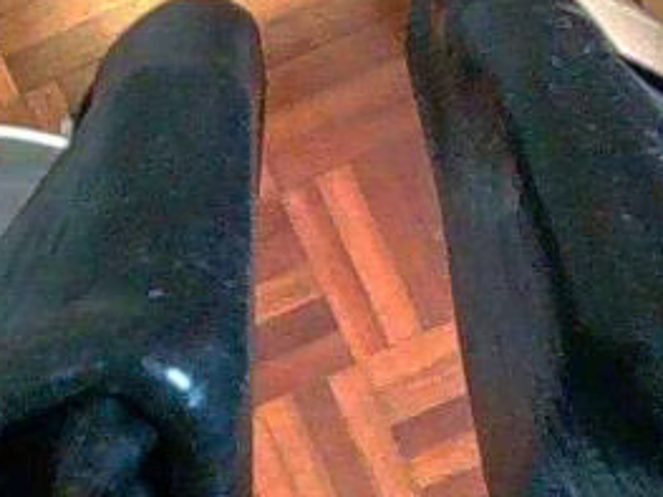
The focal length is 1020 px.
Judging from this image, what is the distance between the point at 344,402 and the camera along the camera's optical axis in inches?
27.93

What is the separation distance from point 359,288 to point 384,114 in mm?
120

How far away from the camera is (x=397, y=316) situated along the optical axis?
69.6 centimetres

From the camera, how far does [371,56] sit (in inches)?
25.69

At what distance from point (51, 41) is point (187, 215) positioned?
611mm

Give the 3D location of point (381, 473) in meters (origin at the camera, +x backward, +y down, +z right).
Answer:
(-0.720, 0.153, 0.034)

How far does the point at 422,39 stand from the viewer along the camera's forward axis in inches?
3.67

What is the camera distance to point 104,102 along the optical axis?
2.83 inches

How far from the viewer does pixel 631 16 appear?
461mm

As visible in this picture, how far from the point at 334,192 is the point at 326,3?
0.126m

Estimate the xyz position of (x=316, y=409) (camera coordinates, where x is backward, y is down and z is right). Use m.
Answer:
(-0.712, 0.109, -0.011)

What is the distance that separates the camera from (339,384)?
0.707m

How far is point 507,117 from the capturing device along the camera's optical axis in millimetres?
68

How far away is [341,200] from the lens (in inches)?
26.67

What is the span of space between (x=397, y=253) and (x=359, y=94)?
4.37 inches

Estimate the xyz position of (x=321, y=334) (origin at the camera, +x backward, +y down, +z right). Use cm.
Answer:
(-69.9, 5.7, -0.7)
